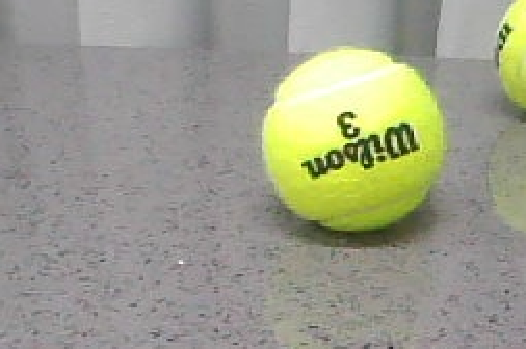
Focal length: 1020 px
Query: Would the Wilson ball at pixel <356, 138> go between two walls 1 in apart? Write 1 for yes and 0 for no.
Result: 0
